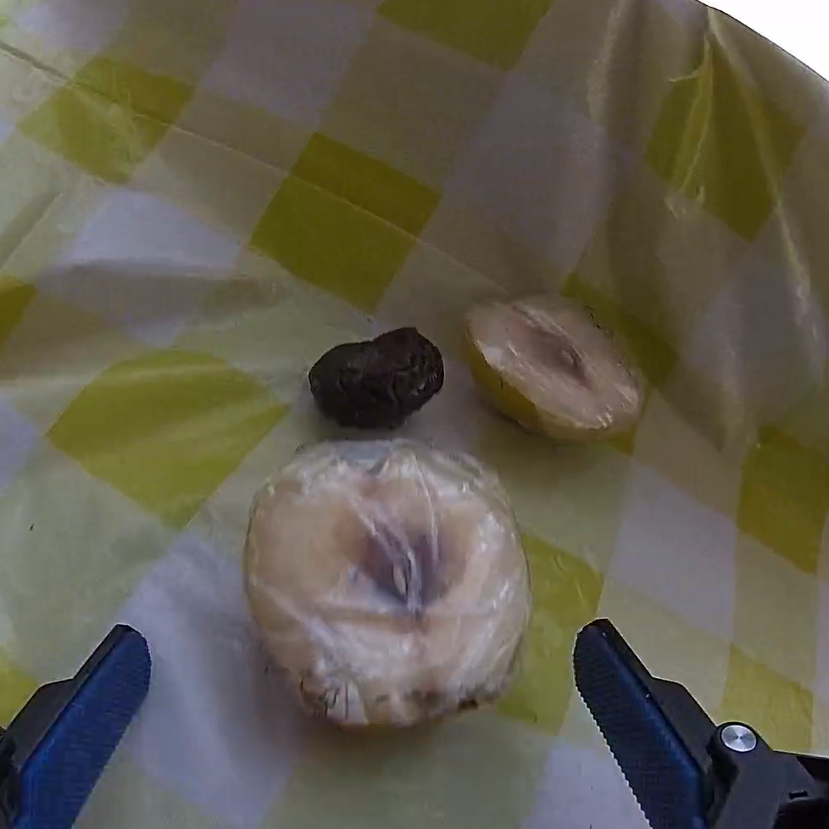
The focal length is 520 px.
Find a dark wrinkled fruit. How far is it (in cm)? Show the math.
Pixel: (377, 378)
Opposite edges: (314, 400), (443, 365)
Span in the image = √((443 - 314)² + (400 - 365)²) = 134 px
True span ≈ 4.1 cm
Depth = focal length · true span / span in the image = 520 · 4.1 / 134 = 15.9 cm
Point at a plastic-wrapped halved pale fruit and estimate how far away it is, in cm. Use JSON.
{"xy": [386, 584], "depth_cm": 10.3}
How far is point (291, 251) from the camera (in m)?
0.19
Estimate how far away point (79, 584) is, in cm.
12.0
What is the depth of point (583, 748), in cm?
11.9
